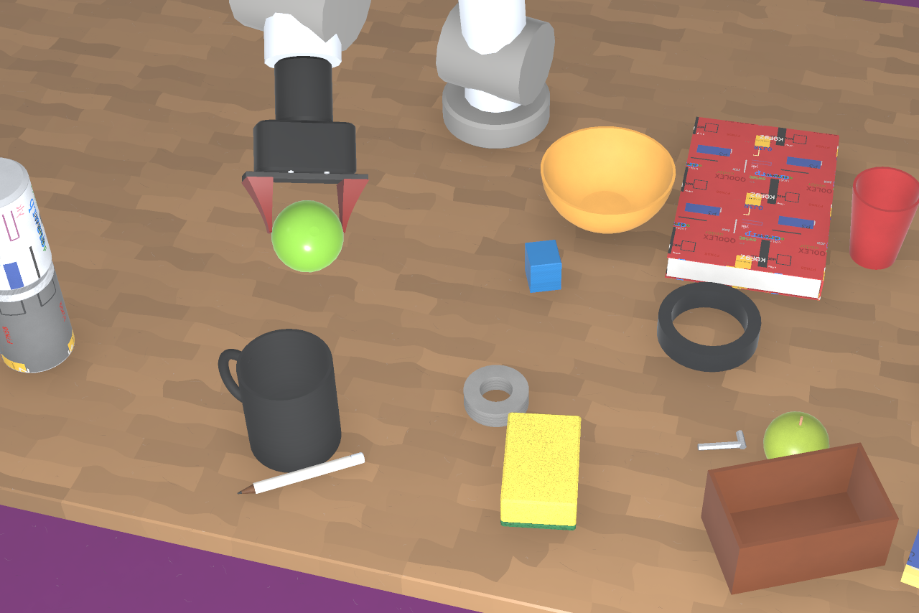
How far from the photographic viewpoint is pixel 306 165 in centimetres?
145.3

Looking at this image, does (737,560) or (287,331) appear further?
(287,331)

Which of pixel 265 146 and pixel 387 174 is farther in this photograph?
pixel 387 174

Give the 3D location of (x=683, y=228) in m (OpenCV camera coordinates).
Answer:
(0.236, -0.082, 1.641)

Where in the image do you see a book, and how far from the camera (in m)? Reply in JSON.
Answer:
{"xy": [754, 208], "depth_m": 1.660}

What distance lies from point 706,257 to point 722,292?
0.156 ft

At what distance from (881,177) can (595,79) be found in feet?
1.307

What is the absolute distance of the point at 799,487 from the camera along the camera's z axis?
1.410m

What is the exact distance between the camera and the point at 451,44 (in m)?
1.727

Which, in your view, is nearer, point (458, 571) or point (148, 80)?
point (458, 571)

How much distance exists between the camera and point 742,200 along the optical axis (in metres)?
1.669

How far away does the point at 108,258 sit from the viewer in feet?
5.487

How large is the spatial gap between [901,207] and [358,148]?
60.4 cm

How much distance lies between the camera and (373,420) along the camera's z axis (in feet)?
4.943

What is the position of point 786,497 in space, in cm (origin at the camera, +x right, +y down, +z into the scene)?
(29.7, 17.4, 141.7)

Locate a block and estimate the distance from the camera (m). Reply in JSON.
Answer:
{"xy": [543, 265], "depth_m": 1.595}

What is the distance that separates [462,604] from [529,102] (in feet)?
2.049

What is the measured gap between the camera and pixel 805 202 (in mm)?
1665

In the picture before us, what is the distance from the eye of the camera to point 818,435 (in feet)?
4.649
